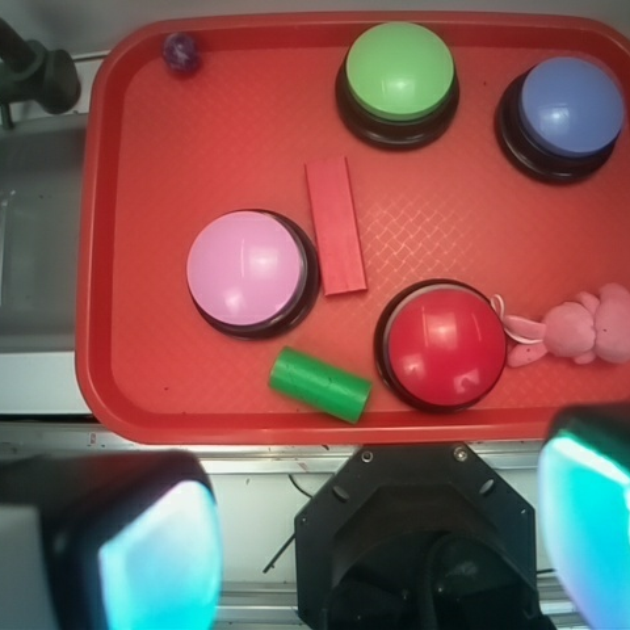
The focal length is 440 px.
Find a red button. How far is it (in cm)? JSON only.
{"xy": [444, 344], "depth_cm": 26.3}
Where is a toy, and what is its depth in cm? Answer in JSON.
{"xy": [586, 330], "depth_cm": 27.5}
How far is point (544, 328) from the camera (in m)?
0.282
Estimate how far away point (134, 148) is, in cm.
31.1
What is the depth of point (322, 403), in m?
0.271
